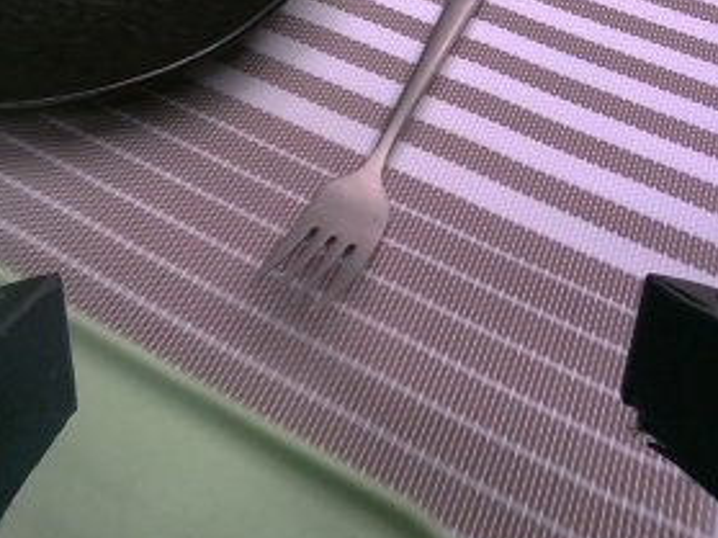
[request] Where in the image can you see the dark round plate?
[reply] <9, 16>
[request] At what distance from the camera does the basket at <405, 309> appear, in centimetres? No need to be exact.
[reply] I can't see the basket here.
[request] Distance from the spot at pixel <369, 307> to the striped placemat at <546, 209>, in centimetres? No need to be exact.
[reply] 6cm.
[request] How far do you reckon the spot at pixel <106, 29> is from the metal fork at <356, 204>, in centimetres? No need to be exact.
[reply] 10cm.
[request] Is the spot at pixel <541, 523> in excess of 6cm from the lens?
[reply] Yes.
